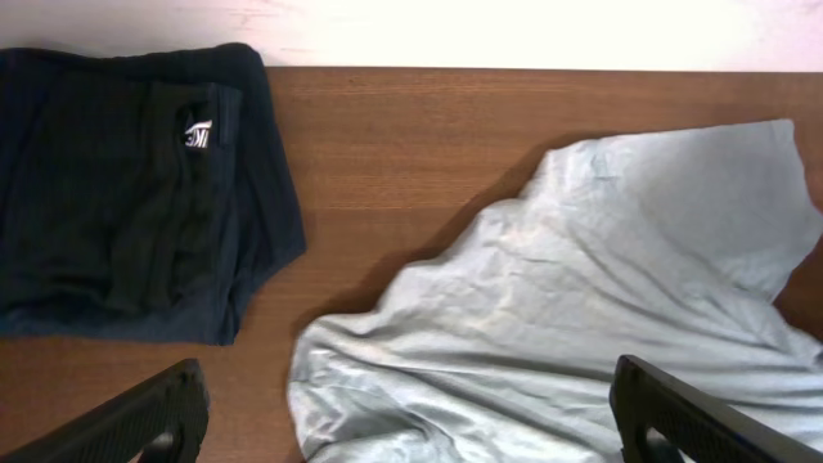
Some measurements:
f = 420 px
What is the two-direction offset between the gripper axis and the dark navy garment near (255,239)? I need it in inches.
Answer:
The gripper should go 5.4 in left and 3.7 in down.
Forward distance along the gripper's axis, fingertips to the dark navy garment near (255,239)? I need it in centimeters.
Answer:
Something like 25.2 cm.
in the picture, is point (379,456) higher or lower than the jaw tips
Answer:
In the picture, point (379,456) appears lower than the jaw tips.
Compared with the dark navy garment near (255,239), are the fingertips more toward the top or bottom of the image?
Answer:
The fingertips are closer to the bottom edge than the dark navy garment near (255,239).
